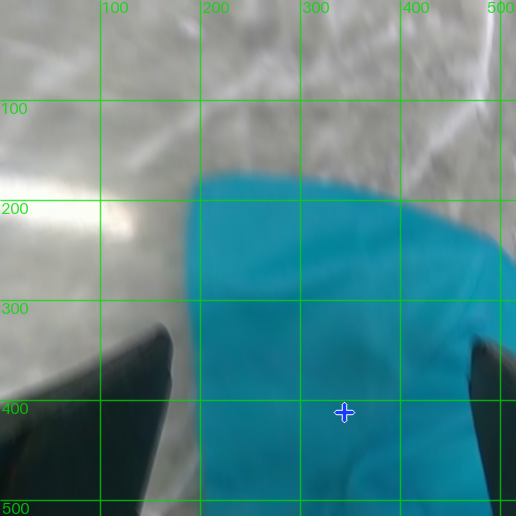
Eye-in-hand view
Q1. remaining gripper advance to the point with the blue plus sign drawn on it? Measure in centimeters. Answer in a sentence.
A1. Looking down the gripper's axis, the fingertips are behind the point with the blue plus sign drawn on it by 3.7 cm.

